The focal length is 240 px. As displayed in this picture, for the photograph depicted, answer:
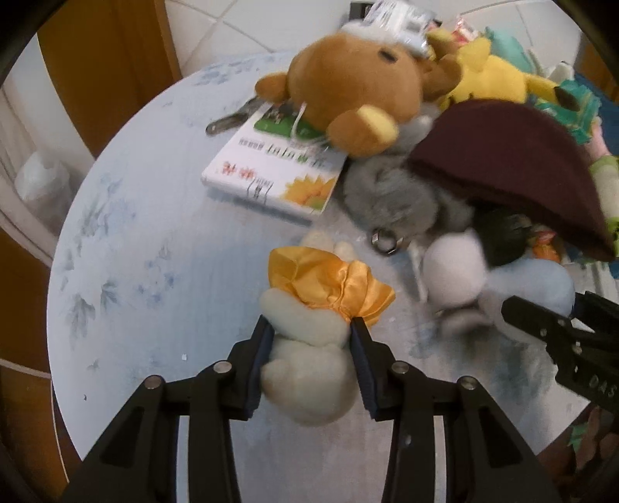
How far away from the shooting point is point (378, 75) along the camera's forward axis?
0.121m

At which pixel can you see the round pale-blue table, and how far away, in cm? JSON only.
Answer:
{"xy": [147, 240], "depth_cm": 19.4}

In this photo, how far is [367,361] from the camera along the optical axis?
0.273 ft

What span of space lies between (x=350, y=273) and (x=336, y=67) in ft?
0.451

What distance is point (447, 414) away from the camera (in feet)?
0.201

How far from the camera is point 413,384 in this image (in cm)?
6.8

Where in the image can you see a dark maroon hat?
(515, 170)

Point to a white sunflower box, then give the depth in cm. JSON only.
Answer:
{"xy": [271, 174], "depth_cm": 17.2}

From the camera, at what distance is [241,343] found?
94 mm

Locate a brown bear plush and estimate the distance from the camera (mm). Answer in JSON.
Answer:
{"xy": [348, 93], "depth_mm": 130}

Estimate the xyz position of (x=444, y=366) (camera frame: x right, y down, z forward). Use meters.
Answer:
(0.103, 0.079, 0.146)

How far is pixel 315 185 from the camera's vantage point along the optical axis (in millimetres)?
170

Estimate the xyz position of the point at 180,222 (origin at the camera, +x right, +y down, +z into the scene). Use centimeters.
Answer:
(-12.3, -3.8, 20.2)

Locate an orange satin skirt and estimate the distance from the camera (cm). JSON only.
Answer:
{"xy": [313, 277], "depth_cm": 11.4}

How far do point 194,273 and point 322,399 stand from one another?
0.145 meters

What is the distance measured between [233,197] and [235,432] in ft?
0.658

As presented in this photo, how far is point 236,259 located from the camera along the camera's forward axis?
0.185m

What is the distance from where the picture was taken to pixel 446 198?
0.490ft

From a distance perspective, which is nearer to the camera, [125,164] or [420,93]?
[420,93]

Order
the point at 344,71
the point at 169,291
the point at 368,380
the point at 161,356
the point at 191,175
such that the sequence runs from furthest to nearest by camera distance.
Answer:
the point at 191,175 → the point at 169,291 → the point at 161,356 → the point at 344,71 → the point at 368,380

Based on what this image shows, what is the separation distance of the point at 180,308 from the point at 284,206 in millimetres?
114

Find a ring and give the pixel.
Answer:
(376,247)

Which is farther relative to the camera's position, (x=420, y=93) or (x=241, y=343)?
(x=420, y=93)
